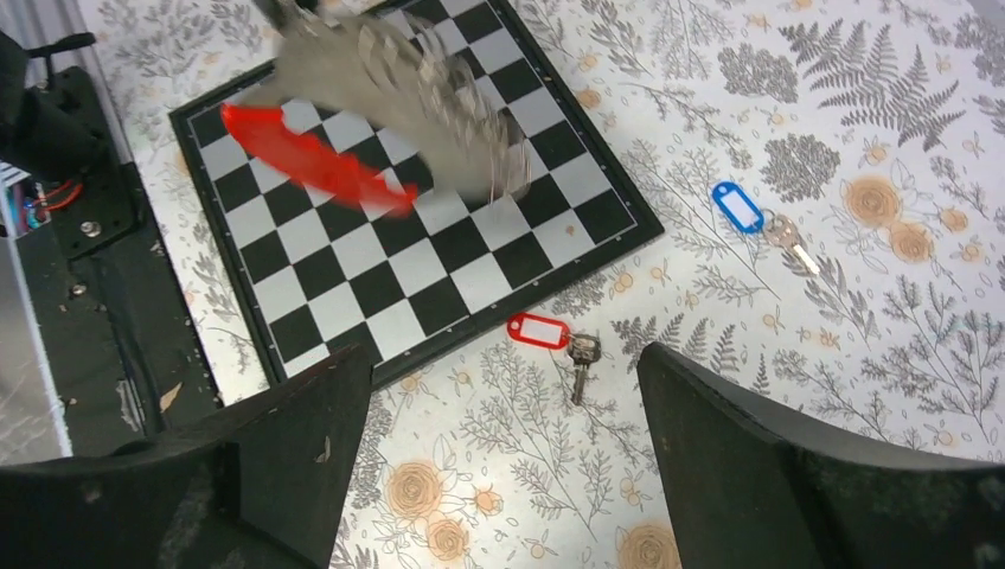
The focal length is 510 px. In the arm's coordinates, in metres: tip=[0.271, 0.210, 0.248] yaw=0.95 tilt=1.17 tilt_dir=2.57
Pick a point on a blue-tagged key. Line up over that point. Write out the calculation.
Blue-tagged key: at (744, 213)
Spot straight below the gripper: (542, 407)
Gap right in the image ≈ 0.161 m
Gap up in the image ≈ 0.146 m
Image right, in the arm's axes = (cos(yaw), sin(yaw)) = (cos(0.95), sin(0.95)) = (0.582, 0.813)
Image up, in the arm's axes = (-sin(yaw), cos(yaw)) = (-0.813, 0.582)
Move = gap right · image right + gap up · image up = 0.161 · (0.582, 0.813) + 0.146 · (-0.813, 0.582) = (-0.025, 0.216) m
Goal = tip + move = (0.271, 0.210) + (-0.025, 0.216) = (0.246, 0.426) m
Distance to move = √((-0.025)² + 0.216²) = 0.217 m
Already lined up (within 0.02 m)? 0.217 ≥ 0.02, so no
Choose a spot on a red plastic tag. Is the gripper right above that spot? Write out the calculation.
Red plastic tag: at (535, 331)
Spot straight below the gripper: (542, 407)
Gap right in the image ≈ -0.005 m
Gap up in the image ≈ 0.057 m
Image right, in the arm's axes = (cos(yaw), sin(yaw)) = (cos(0.95), sin(0.95)) = (0.582, 0.813)
Image up, in the arm's axes = (-sin(yaw), cos(yaw)) = (-0.813, 0.582)
Move = gap right · image right + gap up · image up = -0.005 · (0.582, 0.813) + 0.057 · (-0.813, 0.582) = (-0.049, 0.029) m
Goal = tip + move = (0.271, 0.210) + (-0.049, 0.029) = (0.222, 0.239) m
Distance to move = √((-0.049)² + 0.029²) = 0.057 m
Lined up (within 0.02 m)? 0.057 ≥ 0.02, so no
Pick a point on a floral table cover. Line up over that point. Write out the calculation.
Floral table cover: at (825, 101)
Spot straight below the gripper: (542, 407)
Gap right in the image ≈ 0.238 m
Gap up in the image ≈ 0.244 m
Image right, in the arm's axes = (cos(yaw), sin(yaw)) = (cos(0.95), sin(0.95)) = (0.582, 0.813)
Image up, in the arm's axes = (-sin(yaw), cos(yaw)) = (-0.813, 0.582)
Move = gap right · image right + gap up · image up = 0.238 · (0.582, 0.813) + 0.244 · (-0.813, 0.582) = (-0.060, 0.336) m
Goal = tip + move = (0.271, 0.210) + (-0.060, 0.336) = (0.211, 0.546) m
Distance to move = √((-0.060)² + 0.336²) = 0.341 m
Already lined up (within 0.02 m)? 0.341 ≥ 0.02, so no
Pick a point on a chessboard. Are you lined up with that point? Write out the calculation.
Chessboard: at (350, 275)
Spot straight below the gripper: (542, 407)
Gap right in the image ≈ -0.147 m
Gap up in the image ≈ 0.100 m
Image right, in the arm's axes = (cos(yaw), sin(yaw)) = (cos(0.95), sin(0.95)) = (0.582, 0.813)
Image up, in the arm's axes = (-sin(yaw), cos(yaw)) = (-0.813, 0.582)
Move = gap right · image right + gap up · image up = -0.147 · (0.582, 0.813) + 0.100 · (-0.813, 0.582) = (-0.167, -0.061) m
Goal = tip + move = (0.271, 0.210) + (-0.167, -0.061) = (0.104, 0.149) m
Distance to move = √((-0.167)² + (-0.061)²) = 0.178 m
Lined up (within 0.02 m)? 0.178 ≥ 0.02, so no
